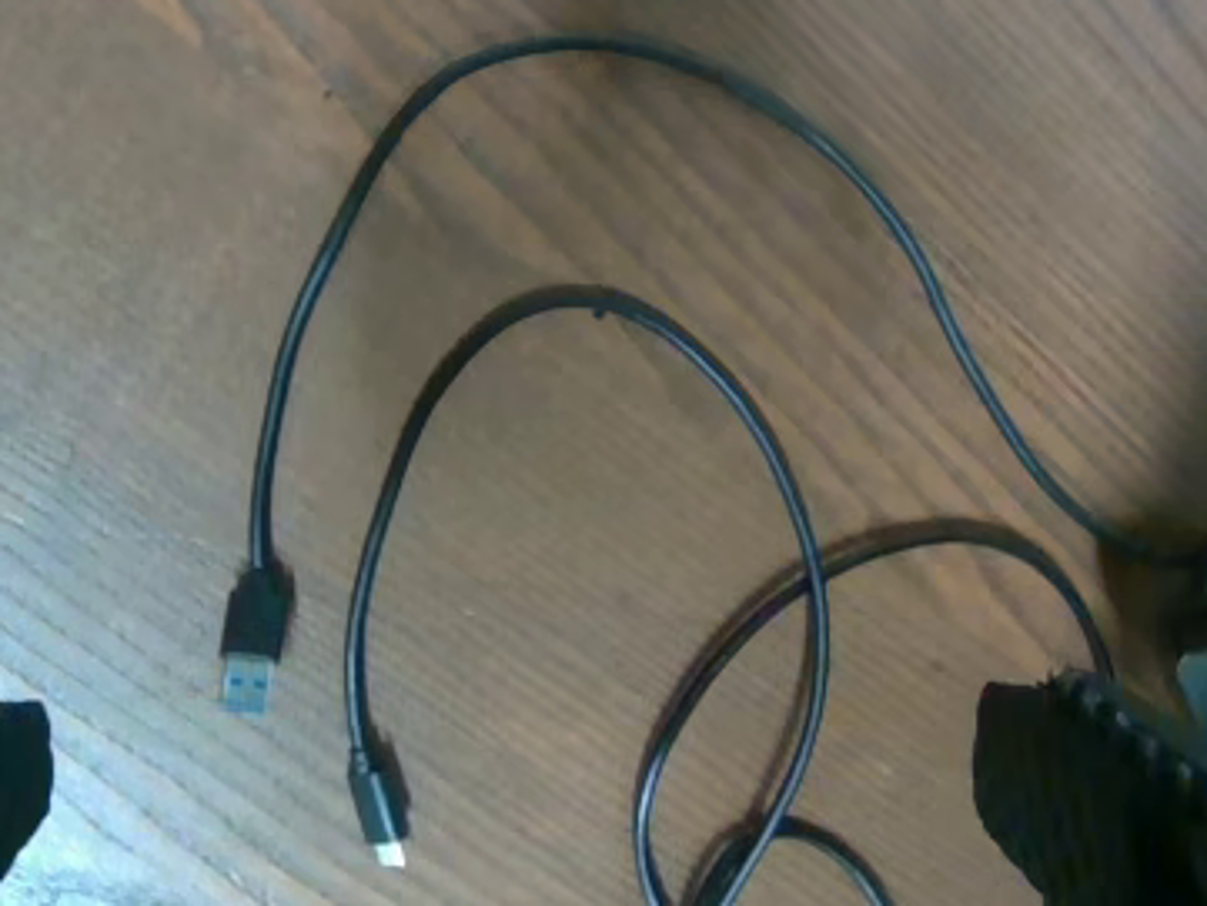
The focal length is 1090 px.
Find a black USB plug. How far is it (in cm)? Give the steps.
Location: (259, 610)
Opposite edges: (238, 713), (267, 569)
Apparent size = √((267 - 238)² + (713 - 569)²) = 147 px
True size ≈ 3.8 cm
Depth = focal length · true size / apparent size = 1090 · 3.8 / 147 = 28.2 cm
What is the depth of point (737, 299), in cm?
32.9
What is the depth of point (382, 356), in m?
0.298
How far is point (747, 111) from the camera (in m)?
0.332
